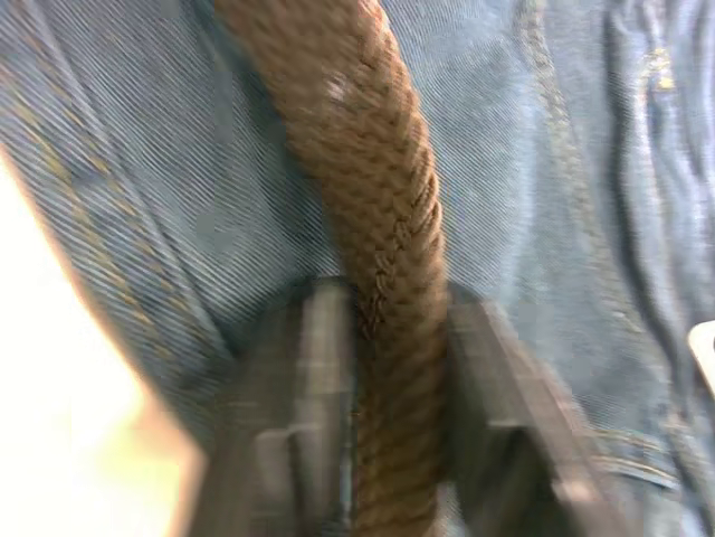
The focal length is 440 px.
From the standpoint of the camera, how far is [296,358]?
6.2cm

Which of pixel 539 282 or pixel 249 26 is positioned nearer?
pixel 249 26

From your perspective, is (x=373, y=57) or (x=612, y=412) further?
(x=612, y=412)

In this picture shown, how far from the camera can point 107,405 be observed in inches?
2.96

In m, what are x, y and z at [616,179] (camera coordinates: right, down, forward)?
(0.094, -0.032, 0.158)

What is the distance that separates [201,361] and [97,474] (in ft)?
0.081

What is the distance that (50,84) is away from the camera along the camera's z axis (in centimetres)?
7.3

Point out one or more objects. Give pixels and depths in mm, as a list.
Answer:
- braided belt (374, 201): 77 mm

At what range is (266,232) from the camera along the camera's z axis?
9.0 cm

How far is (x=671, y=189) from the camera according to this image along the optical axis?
174mm

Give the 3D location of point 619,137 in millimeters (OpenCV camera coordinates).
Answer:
(98, -48, 161)

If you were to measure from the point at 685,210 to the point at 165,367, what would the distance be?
201mm

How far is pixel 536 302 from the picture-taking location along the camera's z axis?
0.423ft

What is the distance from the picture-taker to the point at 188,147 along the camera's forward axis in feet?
0.274

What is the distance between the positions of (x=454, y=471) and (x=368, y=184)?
49 mm

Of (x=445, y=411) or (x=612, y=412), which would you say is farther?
(x=612, y=412)

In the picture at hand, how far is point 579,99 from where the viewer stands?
150mm
